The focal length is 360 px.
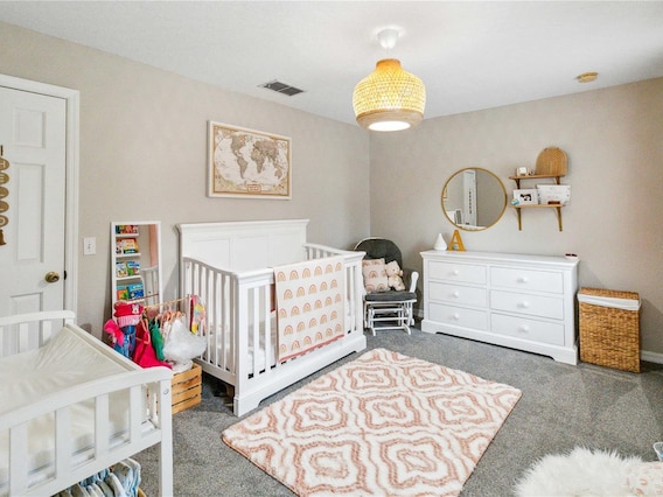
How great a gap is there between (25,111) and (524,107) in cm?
412

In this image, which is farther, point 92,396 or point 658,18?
point 658,18

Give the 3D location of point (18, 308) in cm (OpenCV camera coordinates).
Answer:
(-190, 36, 215)

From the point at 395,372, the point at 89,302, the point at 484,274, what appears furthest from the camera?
the point at 484,274

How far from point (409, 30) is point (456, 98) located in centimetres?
154

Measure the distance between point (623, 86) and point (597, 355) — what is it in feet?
7.67

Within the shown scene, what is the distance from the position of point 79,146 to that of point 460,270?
3.40m

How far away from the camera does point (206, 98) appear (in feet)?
9.93

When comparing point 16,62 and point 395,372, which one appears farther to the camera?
point 395,372

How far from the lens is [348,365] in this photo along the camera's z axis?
9.85 ft

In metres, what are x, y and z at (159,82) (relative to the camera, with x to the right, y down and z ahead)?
(-1.32, -1.27, 2.73)

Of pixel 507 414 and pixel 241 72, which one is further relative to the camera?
pixel 241 72

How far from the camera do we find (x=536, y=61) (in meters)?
2.64

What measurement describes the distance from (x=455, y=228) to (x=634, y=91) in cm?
193

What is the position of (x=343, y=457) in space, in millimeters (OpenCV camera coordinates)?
(65, 1104, 1883)

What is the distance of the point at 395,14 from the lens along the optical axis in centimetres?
199

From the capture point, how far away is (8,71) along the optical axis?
81.9 inches

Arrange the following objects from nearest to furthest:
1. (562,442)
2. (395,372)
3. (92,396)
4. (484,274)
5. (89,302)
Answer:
(92,396) → (562,442) → (89,302) → (395,372) → (484,274)

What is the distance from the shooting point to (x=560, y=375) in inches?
113

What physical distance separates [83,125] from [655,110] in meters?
4.42

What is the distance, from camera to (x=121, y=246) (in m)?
2.58

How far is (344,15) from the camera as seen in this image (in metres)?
2.00

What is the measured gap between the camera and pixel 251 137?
133 inches
